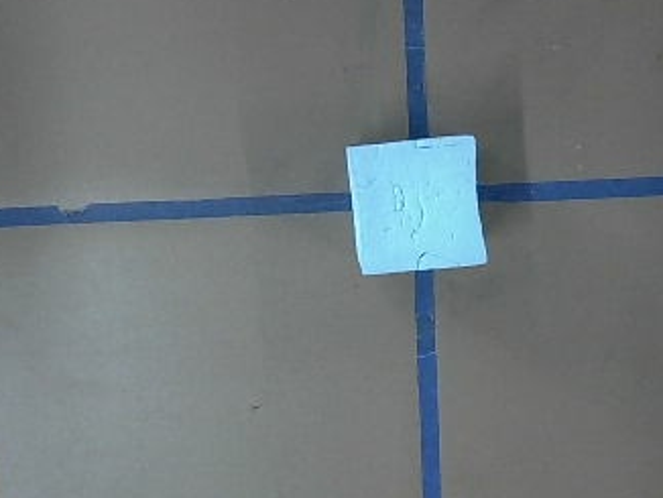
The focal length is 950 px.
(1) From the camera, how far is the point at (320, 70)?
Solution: 485 millimeters.
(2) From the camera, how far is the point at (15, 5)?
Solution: 484 millimeters.
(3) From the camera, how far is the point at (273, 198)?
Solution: 494 millimeters.
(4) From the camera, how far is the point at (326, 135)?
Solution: 489 millimeters.
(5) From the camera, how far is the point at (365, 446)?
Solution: 513 millimeters.
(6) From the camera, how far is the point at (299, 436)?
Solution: 513 millimeters.
